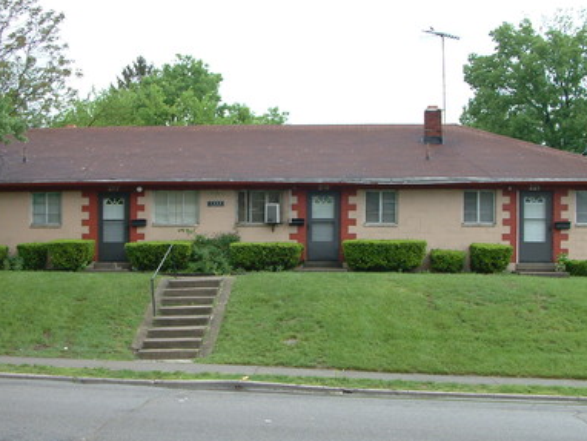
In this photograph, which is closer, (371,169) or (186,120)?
(371,169)

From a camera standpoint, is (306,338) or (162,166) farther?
(162,166)

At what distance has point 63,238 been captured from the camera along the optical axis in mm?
27242

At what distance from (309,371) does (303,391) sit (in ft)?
5.92

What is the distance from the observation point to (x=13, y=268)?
26.1m

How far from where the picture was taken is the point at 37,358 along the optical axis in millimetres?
17708

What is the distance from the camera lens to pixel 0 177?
2780 centimetres

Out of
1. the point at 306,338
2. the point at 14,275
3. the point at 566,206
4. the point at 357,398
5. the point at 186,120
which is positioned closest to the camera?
the point at 357,398

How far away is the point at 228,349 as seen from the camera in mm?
18322

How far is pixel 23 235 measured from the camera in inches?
1080

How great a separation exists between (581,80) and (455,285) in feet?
102

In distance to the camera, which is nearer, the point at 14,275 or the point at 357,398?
the point at 357,398

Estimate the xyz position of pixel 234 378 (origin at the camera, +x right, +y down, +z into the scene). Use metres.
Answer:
(-1.05, 2.82, 15.63)

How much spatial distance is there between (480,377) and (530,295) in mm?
5445

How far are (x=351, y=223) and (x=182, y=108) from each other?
2988cm

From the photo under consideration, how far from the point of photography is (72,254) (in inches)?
1008

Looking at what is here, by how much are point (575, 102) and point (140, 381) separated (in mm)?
39501

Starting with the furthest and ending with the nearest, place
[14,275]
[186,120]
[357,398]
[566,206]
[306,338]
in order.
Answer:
[186,120] > [566,206] > [14,275] > [306,338] > [357,398]

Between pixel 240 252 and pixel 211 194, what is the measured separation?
3.01 metres

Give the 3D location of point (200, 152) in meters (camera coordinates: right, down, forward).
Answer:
(-3.13, -2.27, 29.86)

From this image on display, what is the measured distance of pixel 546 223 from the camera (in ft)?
90.4

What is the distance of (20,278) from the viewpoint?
2302 centimetres

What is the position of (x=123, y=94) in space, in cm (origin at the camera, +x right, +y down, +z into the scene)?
(-1046, -774, 5454)
